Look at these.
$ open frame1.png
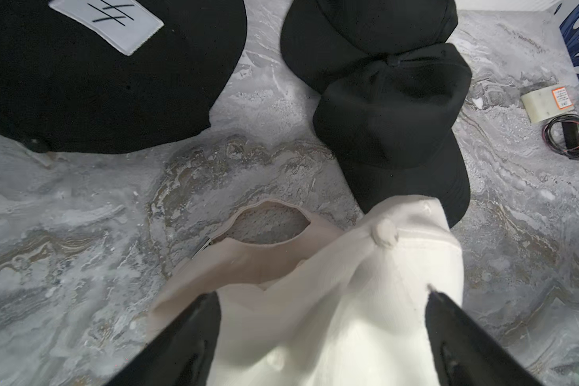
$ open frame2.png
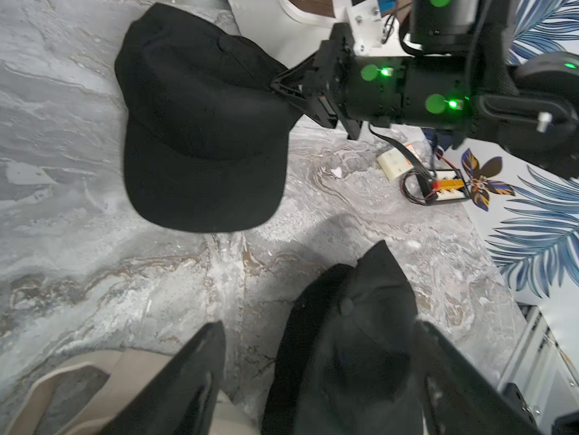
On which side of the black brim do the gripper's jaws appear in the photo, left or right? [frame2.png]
right

